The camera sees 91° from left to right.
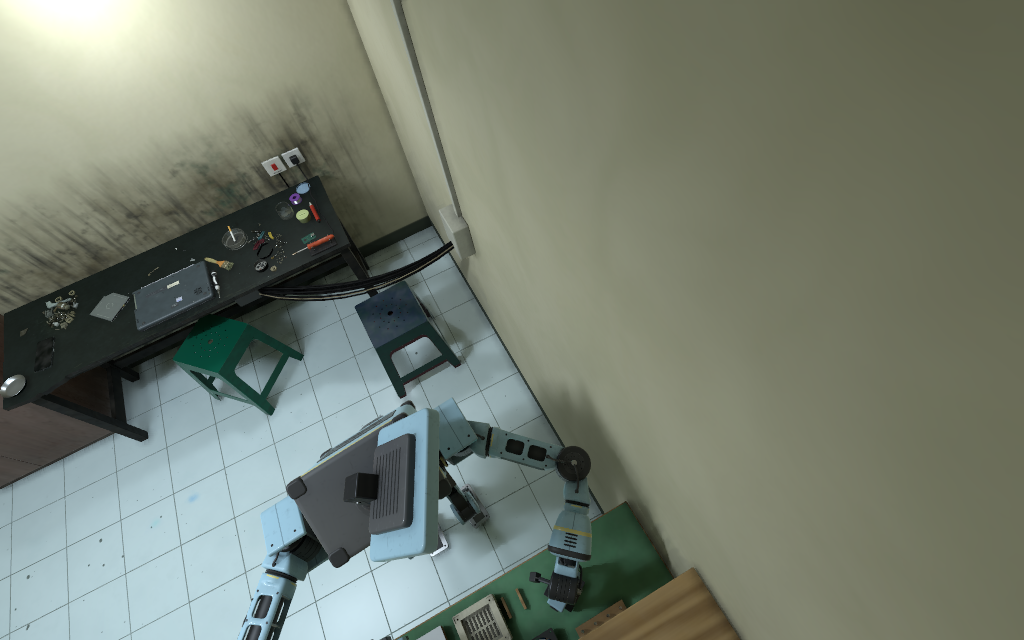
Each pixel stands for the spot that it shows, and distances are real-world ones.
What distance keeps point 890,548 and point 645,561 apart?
1.153 metres

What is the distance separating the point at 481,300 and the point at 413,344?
495 millimetres

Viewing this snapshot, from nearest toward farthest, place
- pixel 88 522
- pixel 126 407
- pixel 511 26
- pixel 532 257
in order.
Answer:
pixel 511 26 → pixel 532 257 → pixel 88 522 → pixel 126 407

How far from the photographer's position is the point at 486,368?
2771mm

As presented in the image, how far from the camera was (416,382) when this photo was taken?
9.104 ft

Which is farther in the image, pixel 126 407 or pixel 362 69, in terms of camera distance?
pixel 126 407

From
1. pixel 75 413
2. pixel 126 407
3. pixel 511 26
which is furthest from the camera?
pixel 126 407

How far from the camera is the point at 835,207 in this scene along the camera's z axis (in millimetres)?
367

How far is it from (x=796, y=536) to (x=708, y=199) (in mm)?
476

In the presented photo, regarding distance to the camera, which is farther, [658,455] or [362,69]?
[362,69]

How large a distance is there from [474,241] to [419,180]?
3.086ft

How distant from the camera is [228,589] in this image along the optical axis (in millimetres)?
2365

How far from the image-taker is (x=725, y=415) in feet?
2.264

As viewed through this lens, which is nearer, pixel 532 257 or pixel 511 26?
pixel 511 26

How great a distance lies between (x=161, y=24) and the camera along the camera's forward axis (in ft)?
6.004

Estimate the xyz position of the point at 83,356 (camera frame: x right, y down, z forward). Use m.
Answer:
(-1.851, 0.158, 2.176)

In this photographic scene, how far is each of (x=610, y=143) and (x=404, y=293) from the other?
196.6 centimetres

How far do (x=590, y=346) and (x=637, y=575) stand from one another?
818 mm

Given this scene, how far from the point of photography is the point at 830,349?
44.1 cm

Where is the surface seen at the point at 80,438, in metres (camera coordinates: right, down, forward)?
(-2.274, 0.625, 2.656)

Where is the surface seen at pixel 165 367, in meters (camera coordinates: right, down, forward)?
(-2.058, 0.282, 2.993)

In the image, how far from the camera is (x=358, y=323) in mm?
2999

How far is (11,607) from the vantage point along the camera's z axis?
2.429 meters
